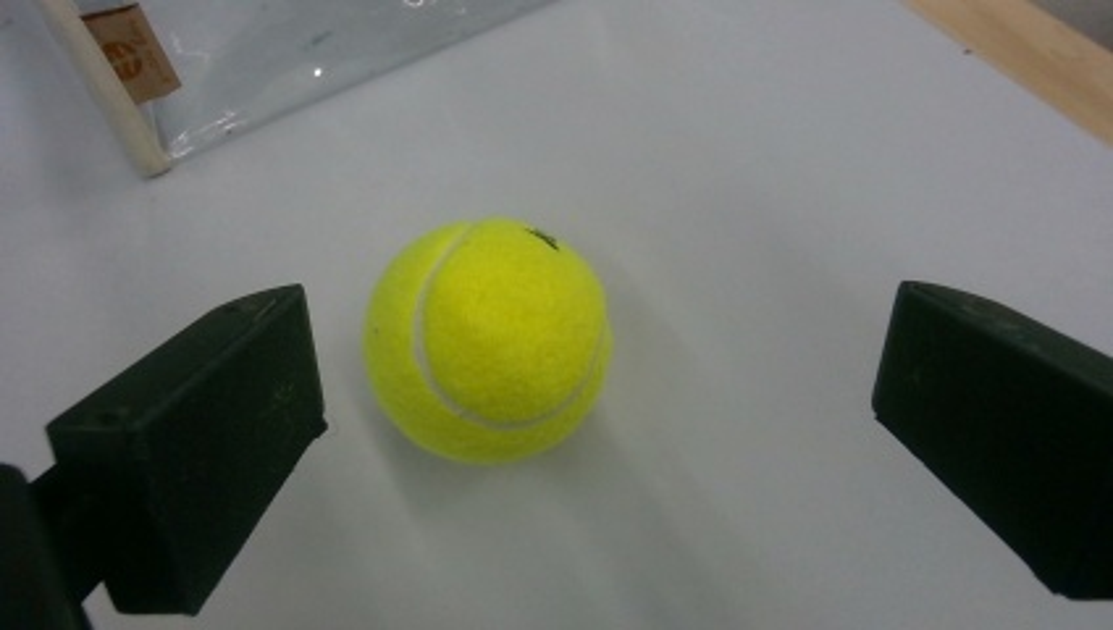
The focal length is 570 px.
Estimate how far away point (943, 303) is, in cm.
7.8
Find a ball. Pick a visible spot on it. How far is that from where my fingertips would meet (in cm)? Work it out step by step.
Where the fingertips would meet: pixel (600, 358), depth ≈ 11.2 cm
Ball: pixel (484, 329), depth ≈ 12.7 cm
Ahead = object depth − fingertip depth = 12.7 − 11.2 = 1.5 cm
Right of the fingertips ≈ -2.5 cm
Down from the fingertips ≈ -0.5 cm
Total distance = √(ahead² + right² + down²) = √(1.5² + (-2.5)² + (-0.5)²) = 3.0 cm
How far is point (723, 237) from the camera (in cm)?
21.6
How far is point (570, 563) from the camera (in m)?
0.161
